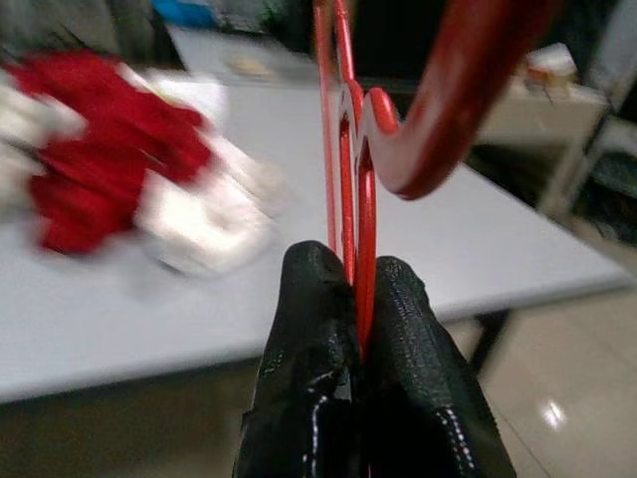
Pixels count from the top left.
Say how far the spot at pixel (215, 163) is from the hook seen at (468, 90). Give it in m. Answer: 0.351 meters
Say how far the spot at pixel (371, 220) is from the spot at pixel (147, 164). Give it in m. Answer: 0.313 meters
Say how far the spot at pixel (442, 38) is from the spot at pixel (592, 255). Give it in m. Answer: 0.471 meters
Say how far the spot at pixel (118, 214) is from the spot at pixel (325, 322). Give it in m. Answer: 0.291 meters
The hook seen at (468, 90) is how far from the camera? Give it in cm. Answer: 5.1 centimeters
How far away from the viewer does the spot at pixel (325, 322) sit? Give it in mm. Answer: 63 millimeters
